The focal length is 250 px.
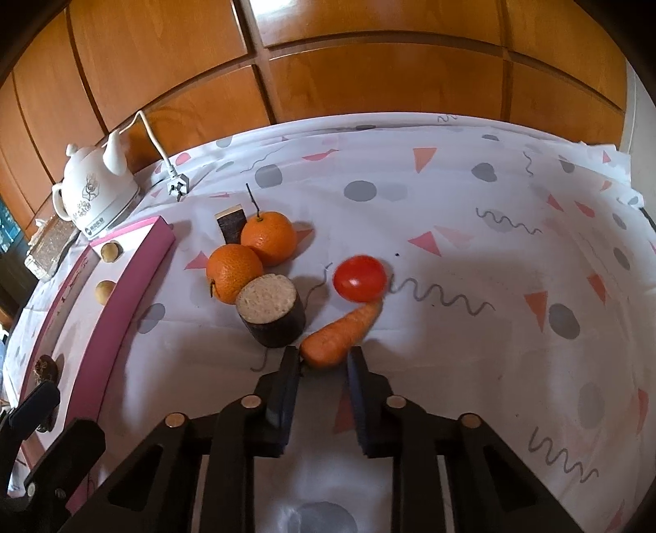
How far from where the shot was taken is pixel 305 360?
12.0cm

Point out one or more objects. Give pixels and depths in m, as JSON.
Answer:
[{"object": "carrot", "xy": [340, 334], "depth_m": 0.125}]

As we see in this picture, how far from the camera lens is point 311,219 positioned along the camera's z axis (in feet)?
0.684

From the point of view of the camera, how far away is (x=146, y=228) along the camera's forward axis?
21.7 cm

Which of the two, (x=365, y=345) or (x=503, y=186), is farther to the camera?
(x=503, y=186)

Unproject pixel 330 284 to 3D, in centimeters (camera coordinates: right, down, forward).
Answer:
(0.5, -0.1, 16.3)

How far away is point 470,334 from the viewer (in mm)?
123

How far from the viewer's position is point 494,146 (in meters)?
0.242

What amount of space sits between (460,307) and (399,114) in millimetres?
310

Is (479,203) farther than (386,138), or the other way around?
(386,138)

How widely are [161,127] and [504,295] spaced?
1.824 feet

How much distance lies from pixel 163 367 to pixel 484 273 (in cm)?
22.6

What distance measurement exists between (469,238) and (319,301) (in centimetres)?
12.4

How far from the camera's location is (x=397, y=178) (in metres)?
0.225

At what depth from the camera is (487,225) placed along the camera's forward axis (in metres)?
0.173

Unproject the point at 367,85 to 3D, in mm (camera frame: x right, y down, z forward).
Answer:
(67, -295, 279)

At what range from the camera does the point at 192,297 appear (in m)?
0.172

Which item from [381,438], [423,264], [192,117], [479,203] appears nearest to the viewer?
[381,438]
